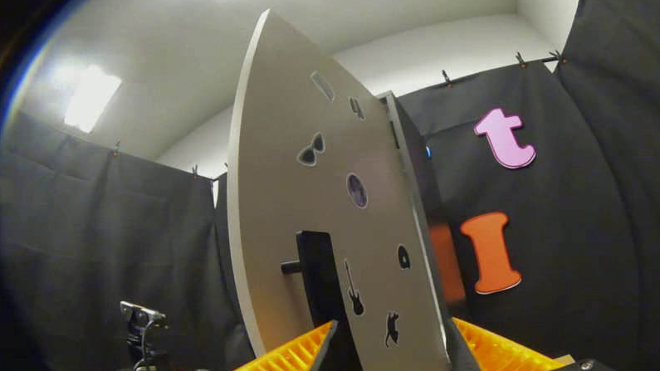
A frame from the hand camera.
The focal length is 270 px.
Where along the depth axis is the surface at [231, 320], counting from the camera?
879 millimetres
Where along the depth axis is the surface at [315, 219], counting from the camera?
179 millimetres
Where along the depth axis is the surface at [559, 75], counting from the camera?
557 millimetres
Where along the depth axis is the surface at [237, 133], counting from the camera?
156 millimetres
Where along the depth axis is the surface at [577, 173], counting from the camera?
468 millimetres
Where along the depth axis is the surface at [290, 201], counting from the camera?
169 millimetres
